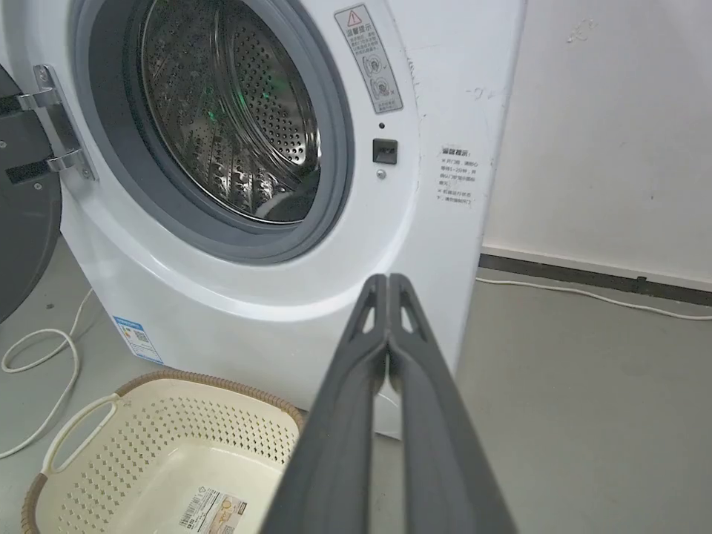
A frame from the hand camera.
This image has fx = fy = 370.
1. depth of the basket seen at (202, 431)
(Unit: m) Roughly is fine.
0.60
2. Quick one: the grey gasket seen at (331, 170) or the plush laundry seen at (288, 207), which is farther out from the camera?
plush laundry
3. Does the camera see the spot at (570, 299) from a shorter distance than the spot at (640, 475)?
no
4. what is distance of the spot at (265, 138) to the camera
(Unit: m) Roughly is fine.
0.72
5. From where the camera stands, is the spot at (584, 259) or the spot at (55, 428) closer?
spot at (55, 428)
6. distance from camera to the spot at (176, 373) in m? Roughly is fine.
0.55
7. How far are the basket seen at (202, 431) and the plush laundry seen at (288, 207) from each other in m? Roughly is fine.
0.39
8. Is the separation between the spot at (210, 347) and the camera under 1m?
yes
